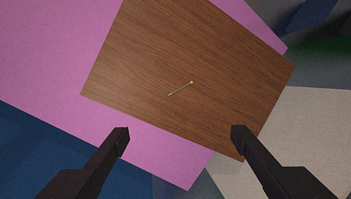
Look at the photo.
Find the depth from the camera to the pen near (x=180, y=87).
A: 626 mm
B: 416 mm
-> B
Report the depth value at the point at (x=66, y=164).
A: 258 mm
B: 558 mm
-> B
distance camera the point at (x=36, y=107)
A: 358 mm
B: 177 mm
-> A
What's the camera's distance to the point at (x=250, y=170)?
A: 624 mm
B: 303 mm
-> A
